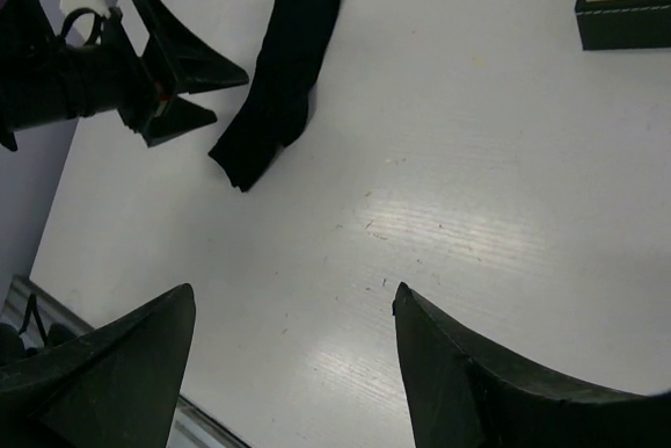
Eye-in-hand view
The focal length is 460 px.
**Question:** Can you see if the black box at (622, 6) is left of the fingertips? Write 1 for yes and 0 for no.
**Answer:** 0

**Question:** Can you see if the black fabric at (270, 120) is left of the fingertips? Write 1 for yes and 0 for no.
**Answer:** 1

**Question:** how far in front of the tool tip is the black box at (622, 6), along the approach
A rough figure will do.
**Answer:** About 0.20 m.

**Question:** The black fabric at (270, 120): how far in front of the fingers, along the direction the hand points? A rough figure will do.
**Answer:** About 0.32 m.

